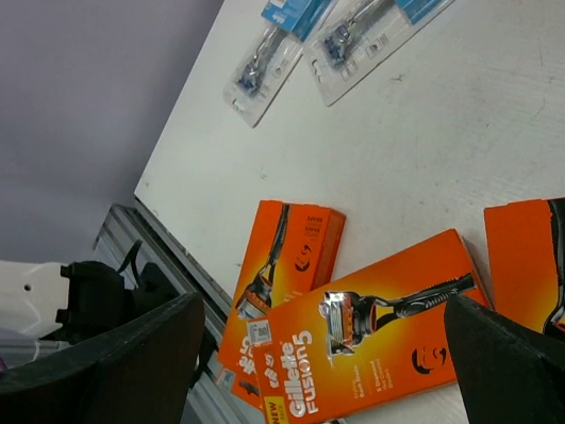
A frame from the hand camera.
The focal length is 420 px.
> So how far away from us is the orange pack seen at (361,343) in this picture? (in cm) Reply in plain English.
From the lens, the orange pack seen at (361,343) is about 31.7 centimeters away.
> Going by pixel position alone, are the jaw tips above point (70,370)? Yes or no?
Yes.
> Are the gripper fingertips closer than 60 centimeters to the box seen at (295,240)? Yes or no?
yes
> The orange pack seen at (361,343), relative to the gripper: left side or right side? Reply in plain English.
To bring the tool in line with the orange pack seen at (361,343), nudge it right.
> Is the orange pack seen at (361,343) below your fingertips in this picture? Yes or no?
Yes.
